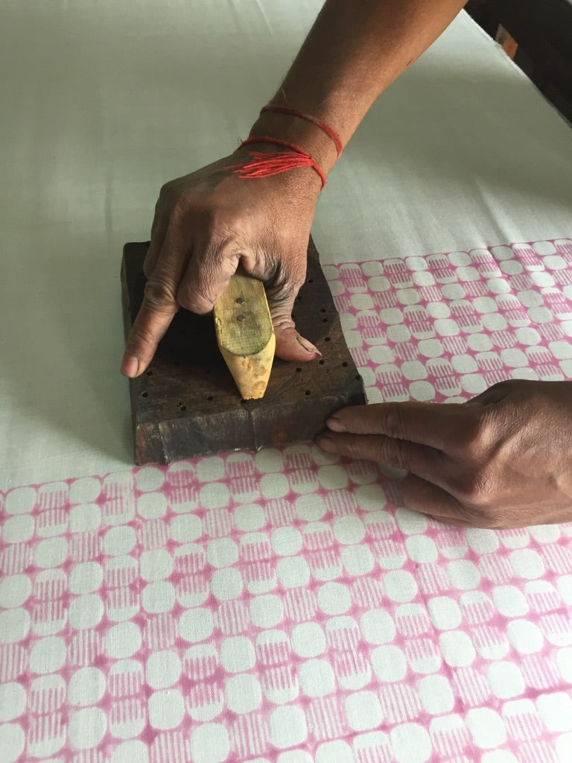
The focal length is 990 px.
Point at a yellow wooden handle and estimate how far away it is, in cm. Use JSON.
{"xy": [246, 334], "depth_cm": 64.9}
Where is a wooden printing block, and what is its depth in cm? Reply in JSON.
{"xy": [211, 393], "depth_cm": 67.2}
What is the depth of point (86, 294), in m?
0.786
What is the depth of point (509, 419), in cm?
62.6
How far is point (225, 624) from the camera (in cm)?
61.5
